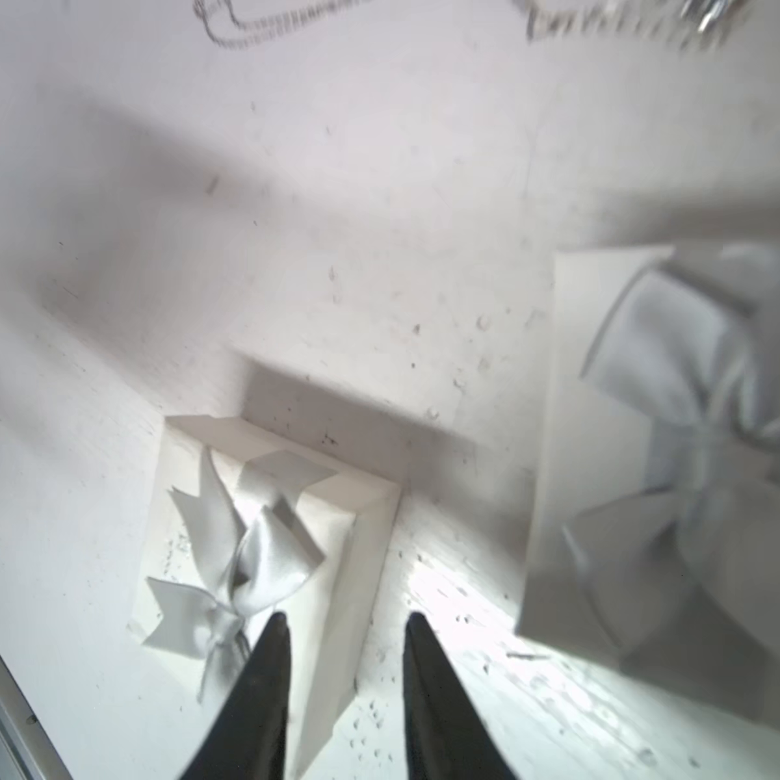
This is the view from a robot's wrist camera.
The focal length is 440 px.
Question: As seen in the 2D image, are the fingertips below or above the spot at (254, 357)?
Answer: Below

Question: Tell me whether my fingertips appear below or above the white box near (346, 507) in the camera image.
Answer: Below

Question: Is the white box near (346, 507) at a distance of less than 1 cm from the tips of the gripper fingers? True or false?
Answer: False

